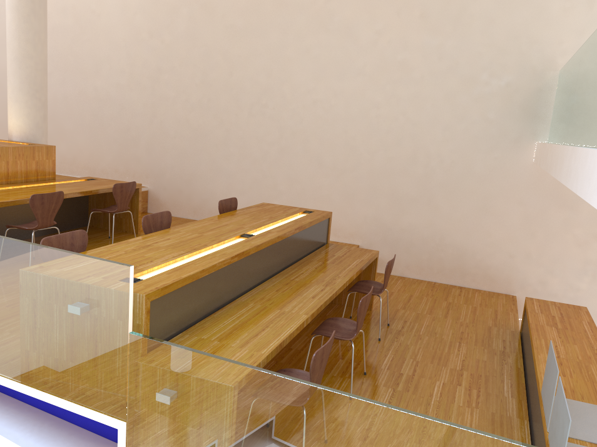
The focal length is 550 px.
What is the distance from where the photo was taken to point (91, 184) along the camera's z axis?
20.0 feet

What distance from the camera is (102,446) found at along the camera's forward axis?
9.91ft

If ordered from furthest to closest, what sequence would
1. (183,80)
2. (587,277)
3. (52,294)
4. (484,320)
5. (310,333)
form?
(183,80)
(587,277)
(484,320)
(310,333)
(52,294)

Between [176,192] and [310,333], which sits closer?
[310,333]

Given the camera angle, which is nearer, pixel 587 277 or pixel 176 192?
pixel 587 277

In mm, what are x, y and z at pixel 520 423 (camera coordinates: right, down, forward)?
(1423, 1285, 3559)

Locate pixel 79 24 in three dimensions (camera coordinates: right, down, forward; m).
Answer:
(-3.13, -2.86, 7.96)

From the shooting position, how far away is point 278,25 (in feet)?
22.9

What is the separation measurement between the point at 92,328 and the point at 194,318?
650 mm

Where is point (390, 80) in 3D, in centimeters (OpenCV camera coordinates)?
(109, -170, 660)

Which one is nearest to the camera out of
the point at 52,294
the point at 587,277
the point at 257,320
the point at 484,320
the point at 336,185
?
the point at 52,294

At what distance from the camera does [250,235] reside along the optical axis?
13.7 ft

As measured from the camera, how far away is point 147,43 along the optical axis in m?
7.62

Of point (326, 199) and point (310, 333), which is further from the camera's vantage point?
point (326, 199)

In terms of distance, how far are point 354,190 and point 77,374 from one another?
472 cm

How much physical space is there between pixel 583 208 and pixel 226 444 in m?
5.17

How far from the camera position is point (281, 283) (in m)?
4.08

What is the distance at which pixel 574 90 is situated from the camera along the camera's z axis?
4.37 meters

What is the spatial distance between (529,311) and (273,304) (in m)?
2.47

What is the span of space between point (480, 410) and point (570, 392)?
60 centimetres

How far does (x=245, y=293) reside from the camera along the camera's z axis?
3815 mm

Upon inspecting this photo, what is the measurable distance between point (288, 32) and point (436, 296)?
12.1ft

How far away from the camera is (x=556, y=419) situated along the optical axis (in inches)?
103
